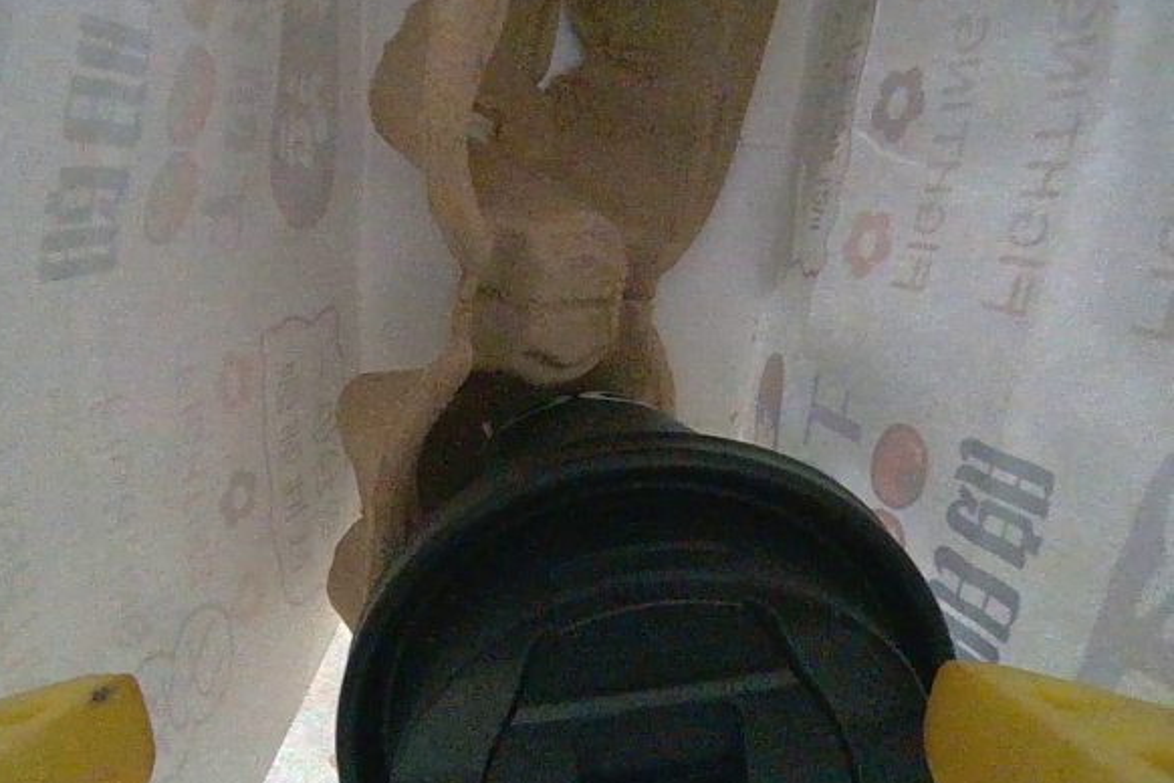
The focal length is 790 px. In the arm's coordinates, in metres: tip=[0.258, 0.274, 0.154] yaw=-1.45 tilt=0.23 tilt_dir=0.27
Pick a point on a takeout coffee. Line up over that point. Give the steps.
Takeout coffee: at (642, 673)
Going straight down, the gripper lands at: (540, 708)
Error right in the picture ≈ 0.012 m
Error up in the picture ≈ 0.005 m
Picture right, in the arm's axes = (cos(yaw), sin(yaw)) = (cos(-1.45), sin(-1.45)) = (0.121, -0.993)
Picture up, in the arm's axes = (-sin(yaw), cos(yaw)) = (0.993, 0.121)
Move = error right * picture right + error up * picture up = 0.012 * (0.121, -0.993) + 0.005 * (0.993, 0.121) = (0.006, -0.011) m
Goal = tip + move = (0.258, 0.274) + (0.006, -0.011) = (0.264, 0.263) m
Distance to move = sqrt(0.006^2 + (-0.011)^2) = 0.013 m
Already lined up (within 0.02 m)? 0.013 < 0.02, so yes
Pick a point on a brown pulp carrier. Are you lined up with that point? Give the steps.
Brown pulp carrier: at (577, 168)
Going straight down, the gripper lands at: (540, 708)
Error right in the picture ≈ 0.008 m
Error up in the picture ≈ 0.072 m
Picture right, in the arm's axes = (cos(yaw), sin(yaw)) = (cos(-1.45), sin(-1.45)) = (0.121, -0.993)
Picture up, in the arm's axes = (-sin(yaw), cos(yaw)) = (0.993, 0.121)
Move = error right * picture right + error up * picture up = 0.008 * (0.121, -0.993) + 0.072 * (0.993, 0.121) = (0.072, 0.001) m
Goal = tip + move = (0.258, 0.274) + (0.072, 0.001) = (0.330, 0.275) m
Distance to move = sqrt(0.072^2 + 0.001^2) = 0.072 m
Lined up (within 0.02 m)? 0.072 >= 0.02, so no
